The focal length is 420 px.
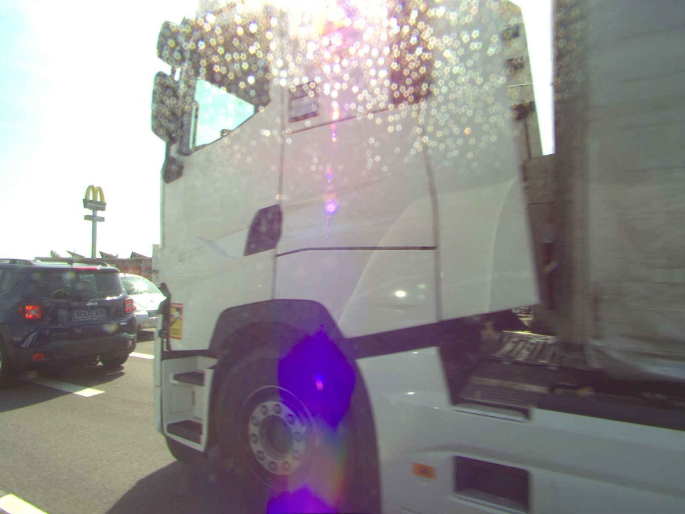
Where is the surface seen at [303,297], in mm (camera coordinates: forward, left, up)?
(2368, 225, -224)

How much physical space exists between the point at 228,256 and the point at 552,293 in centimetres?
184

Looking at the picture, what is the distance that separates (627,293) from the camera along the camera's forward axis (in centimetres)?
165

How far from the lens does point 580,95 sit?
178cm

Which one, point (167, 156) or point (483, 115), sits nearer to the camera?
point (483, 115)

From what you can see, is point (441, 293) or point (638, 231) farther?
point (441, 293)

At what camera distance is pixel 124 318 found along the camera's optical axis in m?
6.12

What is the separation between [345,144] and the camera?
229 cm

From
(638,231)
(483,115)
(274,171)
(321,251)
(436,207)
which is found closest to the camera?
(638,231)

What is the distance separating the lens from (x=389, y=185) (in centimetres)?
218

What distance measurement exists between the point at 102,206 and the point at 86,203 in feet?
6.95

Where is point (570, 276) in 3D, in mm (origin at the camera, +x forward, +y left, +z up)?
(1808, -949, -78)

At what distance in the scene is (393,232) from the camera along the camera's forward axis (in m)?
2.14

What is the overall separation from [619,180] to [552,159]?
994mm

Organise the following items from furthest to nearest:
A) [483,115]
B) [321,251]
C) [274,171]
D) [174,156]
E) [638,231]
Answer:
[174,156]
[274,171]
[321,251]
[483,115]
[638,231]

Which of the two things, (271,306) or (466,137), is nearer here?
(466,137)

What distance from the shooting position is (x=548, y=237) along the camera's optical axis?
1.98m

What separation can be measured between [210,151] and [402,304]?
1615 millimetres

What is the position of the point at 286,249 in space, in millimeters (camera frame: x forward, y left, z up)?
(2453, 332, 41)

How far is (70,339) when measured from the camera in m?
5.35

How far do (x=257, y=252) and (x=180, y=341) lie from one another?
24.3 ft

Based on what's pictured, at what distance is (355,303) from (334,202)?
1.80 ft

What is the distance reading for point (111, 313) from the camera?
5.89 meters
